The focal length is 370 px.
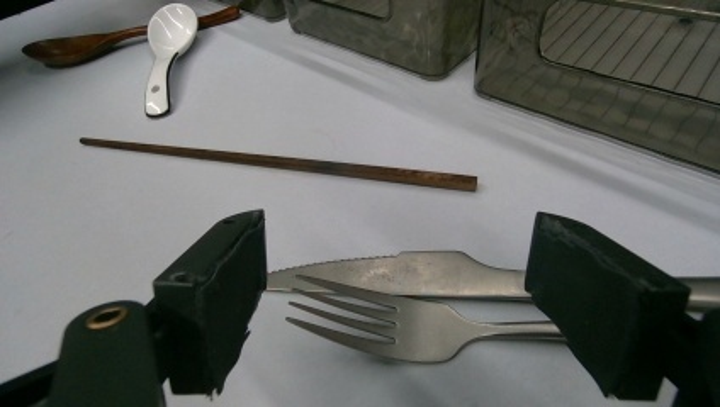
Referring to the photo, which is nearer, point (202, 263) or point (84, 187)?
point (202, 263)

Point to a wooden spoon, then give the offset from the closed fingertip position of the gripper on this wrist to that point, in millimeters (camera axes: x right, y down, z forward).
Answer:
(109, 41), offset (-227, -148, 207)

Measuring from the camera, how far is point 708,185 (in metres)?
0.154

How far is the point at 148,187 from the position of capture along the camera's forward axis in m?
0.207

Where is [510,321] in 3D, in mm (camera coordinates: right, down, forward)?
(54, 42, 132)

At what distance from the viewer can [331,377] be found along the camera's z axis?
0.128 m

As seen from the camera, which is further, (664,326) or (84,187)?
(84,187)

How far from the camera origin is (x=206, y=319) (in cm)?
6.2

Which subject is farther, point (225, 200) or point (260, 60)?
point (260, 60)

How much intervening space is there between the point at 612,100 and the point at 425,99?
93 millimetres

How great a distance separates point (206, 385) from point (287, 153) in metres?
0.155

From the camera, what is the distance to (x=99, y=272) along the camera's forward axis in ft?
0.569

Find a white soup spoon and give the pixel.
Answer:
(163, 41)

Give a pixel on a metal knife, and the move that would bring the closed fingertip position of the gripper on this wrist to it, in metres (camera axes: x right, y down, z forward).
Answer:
[408, 270], offset (0.011, 0.021, 0.037)

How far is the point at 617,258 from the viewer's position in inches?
2.75

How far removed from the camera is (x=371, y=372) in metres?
0.127

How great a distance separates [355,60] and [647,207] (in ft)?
0.630

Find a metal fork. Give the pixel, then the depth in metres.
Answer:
(408, 328), 0.134 metres

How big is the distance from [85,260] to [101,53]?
0.802 feet

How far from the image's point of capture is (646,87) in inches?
6.05

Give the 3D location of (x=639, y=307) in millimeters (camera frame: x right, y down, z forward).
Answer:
(47, 18, 62)
